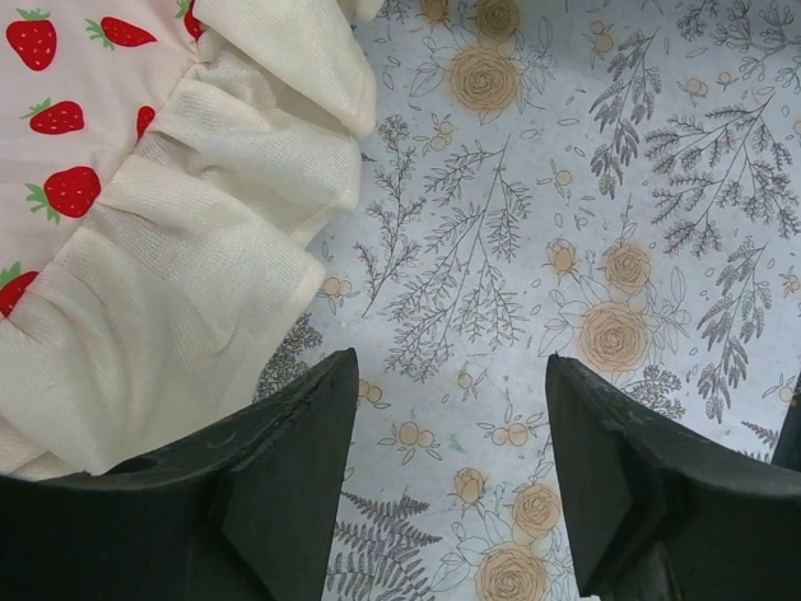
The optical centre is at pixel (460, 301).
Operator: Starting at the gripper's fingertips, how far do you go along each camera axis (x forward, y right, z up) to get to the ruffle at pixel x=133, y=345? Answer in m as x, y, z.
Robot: (0.017, -0.098, 0.005)
